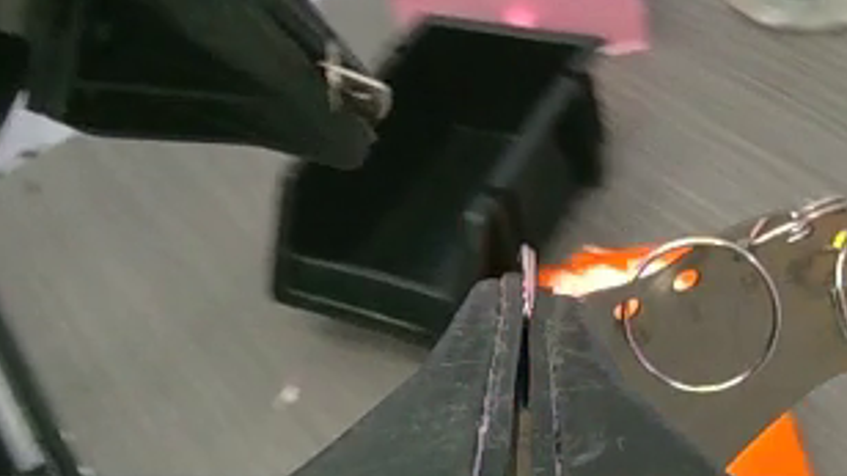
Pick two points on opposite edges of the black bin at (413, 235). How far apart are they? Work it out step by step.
True size ≈ 18.9 cm
Edges: (328, 314), (564, 34)
Apparent size = √((564 − 328)² + (314 − 34)²) = 366 px
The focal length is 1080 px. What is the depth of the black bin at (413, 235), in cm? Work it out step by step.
Depth = focal length × true size ÷ apparent size = 1080 × 18.9 ÷ 366 = 55.8 cm
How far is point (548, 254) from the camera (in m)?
0.566
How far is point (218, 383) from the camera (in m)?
0.545
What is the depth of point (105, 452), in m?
0.528
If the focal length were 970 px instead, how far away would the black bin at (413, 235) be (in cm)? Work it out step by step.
Depth = focal length × true size ÷ apparent size = 970 × 18.9 ÷ 366 = 50.1 cm
